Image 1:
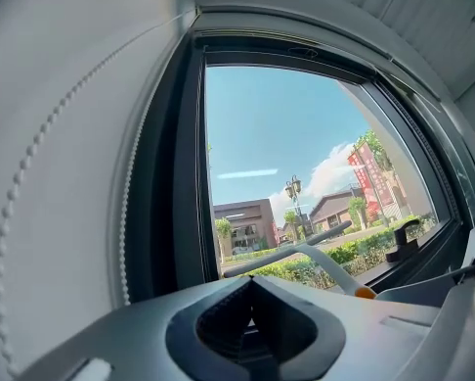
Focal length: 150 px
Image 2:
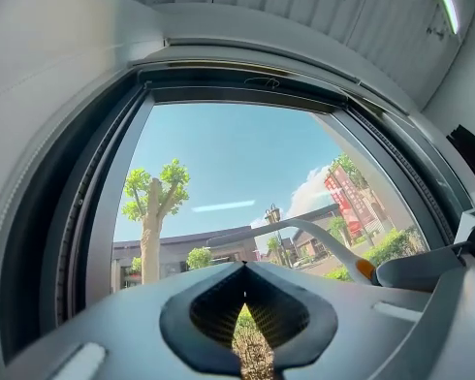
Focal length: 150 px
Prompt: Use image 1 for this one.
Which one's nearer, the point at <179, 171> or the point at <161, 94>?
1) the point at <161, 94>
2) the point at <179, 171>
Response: 2

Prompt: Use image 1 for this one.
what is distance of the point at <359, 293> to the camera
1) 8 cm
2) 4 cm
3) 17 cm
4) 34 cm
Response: 1

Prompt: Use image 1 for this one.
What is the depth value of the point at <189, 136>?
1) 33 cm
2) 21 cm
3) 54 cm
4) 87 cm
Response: 2

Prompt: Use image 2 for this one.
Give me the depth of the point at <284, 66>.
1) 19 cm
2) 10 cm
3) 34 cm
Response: 3

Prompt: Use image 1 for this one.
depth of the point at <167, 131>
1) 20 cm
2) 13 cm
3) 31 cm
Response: 1

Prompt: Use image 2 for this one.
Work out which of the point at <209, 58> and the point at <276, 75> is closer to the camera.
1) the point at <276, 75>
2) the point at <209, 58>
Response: 2

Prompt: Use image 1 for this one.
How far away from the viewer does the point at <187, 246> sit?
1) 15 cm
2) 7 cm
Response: 1

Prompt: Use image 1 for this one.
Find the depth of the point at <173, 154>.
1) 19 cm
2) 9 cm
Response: 1

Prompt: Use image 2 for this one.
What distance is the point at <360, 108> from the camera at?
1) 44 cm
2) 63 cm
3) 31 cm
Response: 1

